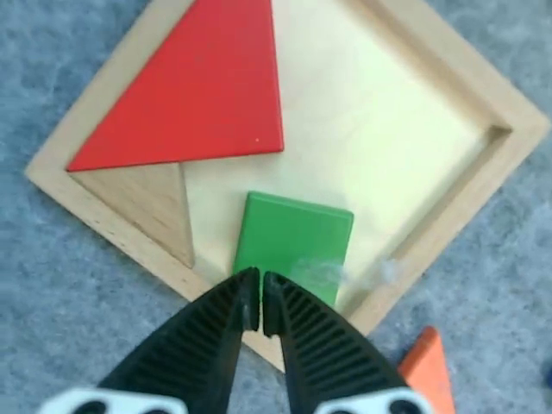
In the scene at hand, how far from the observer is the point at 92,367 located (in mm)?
139

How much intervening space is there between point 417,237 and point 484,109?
0.151 ft

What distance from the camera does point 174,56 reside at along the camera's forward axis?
0.12m

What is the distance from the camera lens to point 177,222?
125 millimetres

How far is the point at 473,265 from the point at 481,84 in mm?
62

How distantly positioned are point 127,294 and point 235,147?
65mm

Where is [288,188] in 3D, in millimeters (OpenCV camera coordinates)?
(0, -6, 131)

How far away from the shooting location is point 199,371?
8.3 cm

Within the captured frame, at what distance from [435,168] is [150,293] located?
0.11 metres

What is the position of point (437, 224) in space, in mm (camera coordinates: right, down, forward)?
(50, 6, 130)

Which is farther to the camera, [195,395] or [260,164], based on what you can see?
[260,164]

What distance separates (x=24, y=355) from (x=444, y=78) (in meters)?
0.17

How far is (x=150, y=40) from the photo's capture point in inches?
4.57

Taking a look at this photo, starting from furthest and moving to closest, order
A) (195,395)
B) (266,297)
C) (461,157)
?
1. (461,157)
2. (266,297)
3. (195,395)

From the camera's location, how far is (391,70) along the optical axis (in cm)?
12.8

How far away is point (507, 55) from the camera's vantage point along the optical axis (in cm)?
13.2

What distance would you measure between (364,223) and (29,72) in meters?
0.12

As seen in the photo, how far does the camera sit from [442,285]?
141 millimetres

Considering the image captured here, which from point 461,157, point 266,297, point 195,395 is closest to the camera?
point 195,395

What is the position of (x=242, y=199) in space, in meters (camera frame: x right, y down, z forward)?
(-0.015, -0.003, 0.131)

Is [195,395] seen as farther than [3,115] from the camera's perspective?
No

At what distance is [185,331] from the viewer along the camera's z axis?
0.09 metres

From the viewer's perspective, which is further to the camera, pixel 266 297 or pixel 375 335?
pixel 375 335
